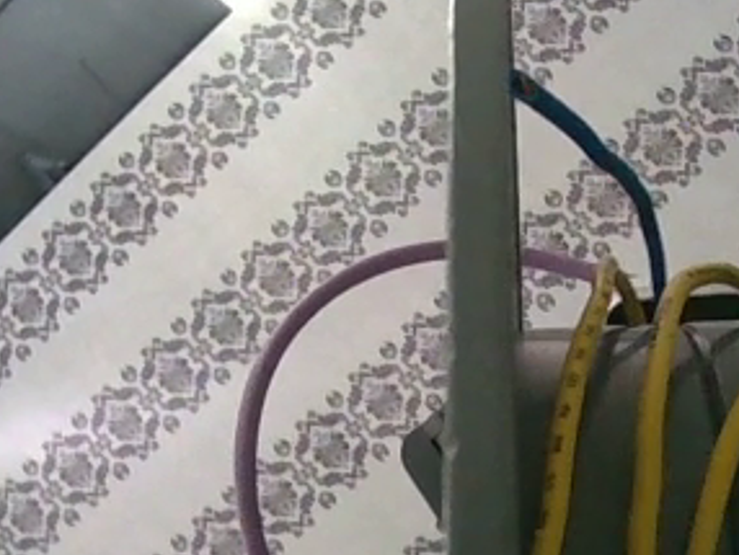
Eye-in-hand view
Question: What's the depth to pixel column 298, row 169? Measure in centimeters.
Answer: Estimated at 86.0cm.

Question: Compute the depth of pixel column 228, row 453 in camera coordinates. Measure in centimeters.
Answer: About 85.2cm from the camera.

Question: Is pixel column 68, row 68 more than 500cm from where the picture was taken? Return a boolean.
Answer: false

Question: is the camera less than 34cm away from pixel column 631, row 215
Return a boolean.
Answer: false

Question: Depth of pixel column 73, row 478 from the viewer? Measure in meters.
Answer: Its depth is about 0.884m.

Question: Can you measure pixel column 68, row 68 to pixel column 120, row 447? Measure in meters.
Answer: The distance is about 3.075m.

